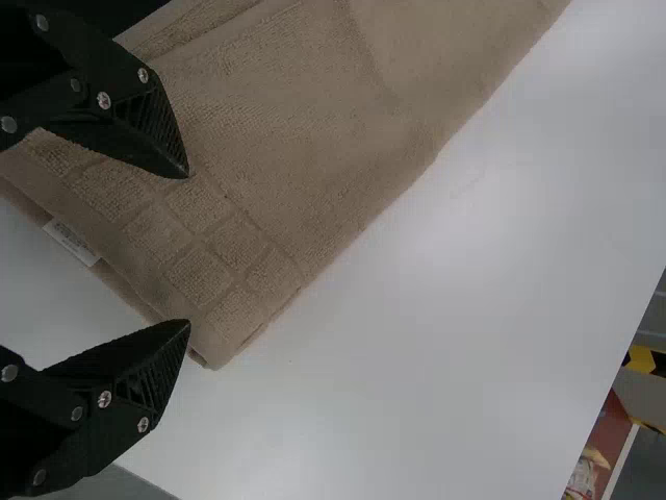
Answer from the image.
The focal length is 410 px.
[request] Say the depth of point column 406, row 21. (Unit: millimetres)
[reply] 287
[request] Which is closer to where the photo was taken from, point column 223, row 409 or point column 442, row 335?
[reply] point column 223, row 409
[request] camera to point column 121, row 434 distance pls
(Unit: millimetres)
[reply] 117
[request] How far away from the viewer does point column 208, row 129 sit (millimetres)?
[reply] 218
